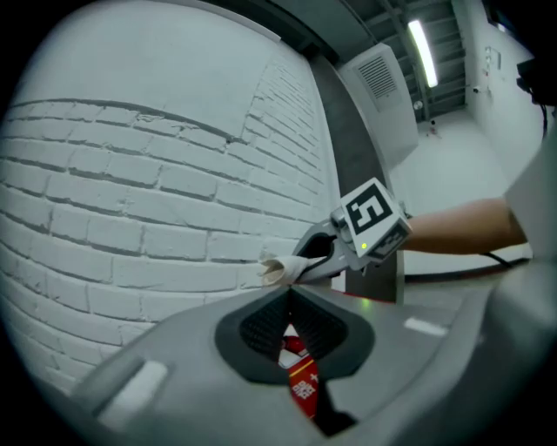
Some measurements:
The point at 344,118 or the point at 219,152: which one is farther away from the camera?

point at 344,118

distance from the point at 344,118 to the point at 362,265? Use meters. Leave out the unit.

0.800

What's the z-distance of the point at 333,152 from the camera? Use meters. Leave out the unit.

0.614

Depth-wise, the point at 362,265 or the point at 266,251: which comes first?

point at 362,265

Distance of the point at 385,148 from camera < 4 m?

yes

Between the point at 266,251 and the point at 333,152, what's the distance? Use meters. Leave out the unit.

0.606

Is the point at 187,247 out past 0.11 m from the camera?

yes

